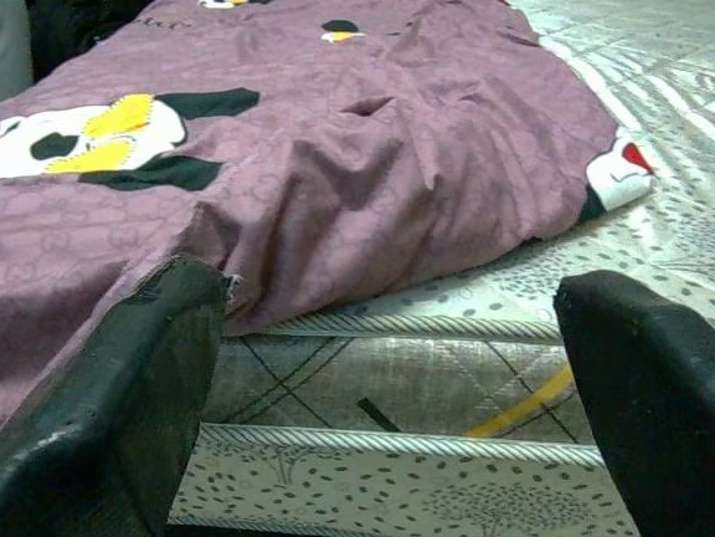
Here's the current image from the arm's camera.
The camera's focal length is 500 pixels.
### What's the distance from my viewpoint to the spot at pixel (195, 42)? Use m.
0.698 meters

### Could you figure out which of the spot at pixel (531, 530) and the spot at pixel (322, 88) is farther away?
The spot at pixel (322, 88)

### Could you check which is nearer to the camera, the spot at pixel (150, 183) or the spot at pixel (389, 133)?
The spot at pixel (389, 133)

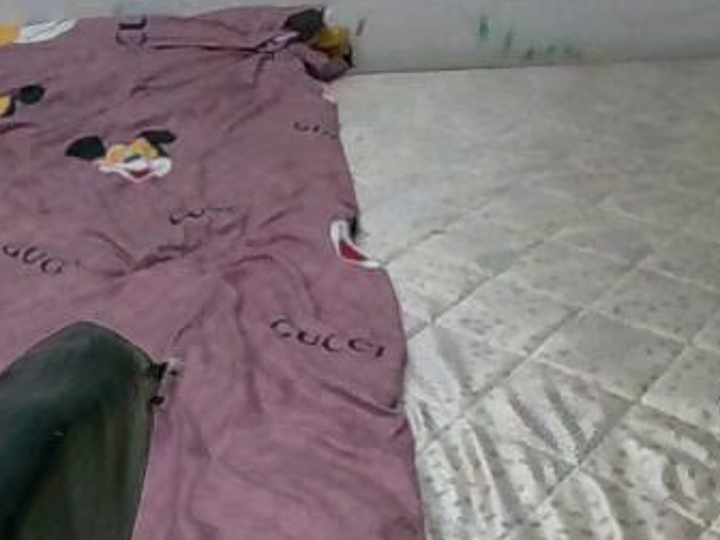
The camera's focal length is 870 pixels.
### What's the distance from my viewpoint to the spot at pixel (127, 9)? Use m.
1.305 meters

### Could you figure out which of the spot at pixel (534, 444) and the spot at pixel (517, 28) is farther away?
The spot at pixel (517, 28)

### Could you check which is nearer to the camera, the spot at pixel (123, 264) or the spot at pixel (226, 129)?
The spot at pixel (123, 264)

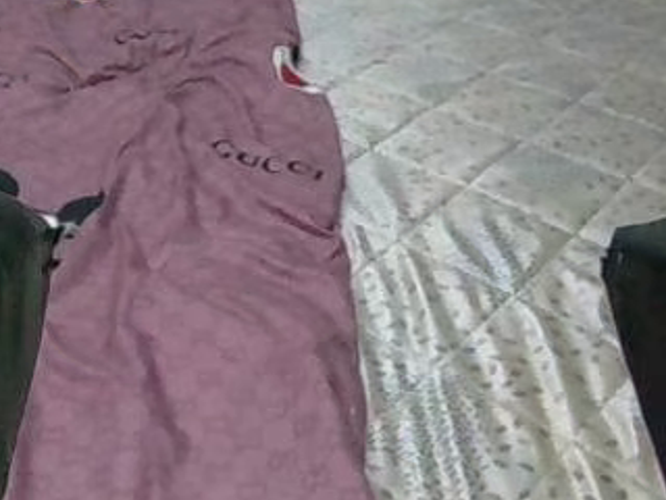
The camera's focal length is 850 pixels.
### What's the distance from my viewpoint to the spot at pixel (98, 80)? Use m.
0.817 meters

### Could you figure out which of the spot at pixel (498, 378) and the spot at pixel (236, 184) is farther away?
The spot at pixel (236, 184)

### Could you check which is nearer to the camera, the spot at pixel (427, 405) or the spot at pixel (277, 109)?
The spot at pixel (427, 405)

